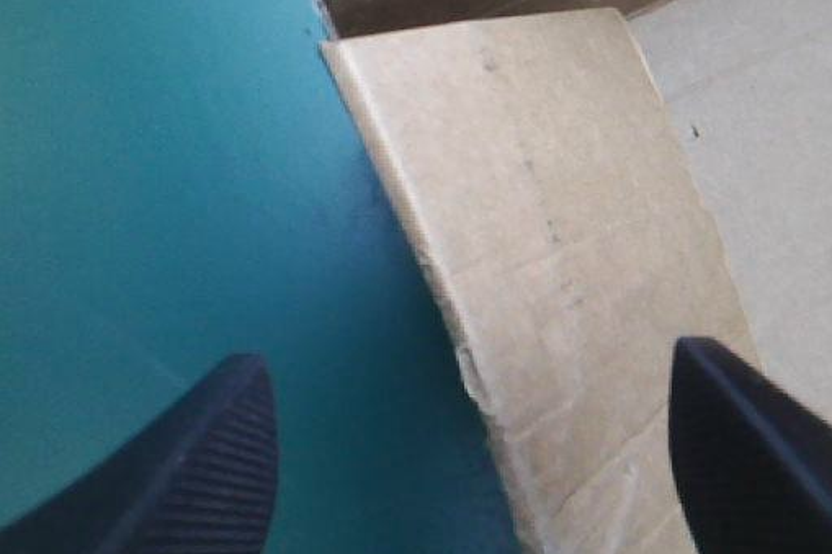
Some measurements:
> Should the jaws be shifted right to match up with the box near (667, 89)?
Yes
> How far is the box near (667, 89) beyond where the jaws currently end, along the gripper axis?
0.126 metres
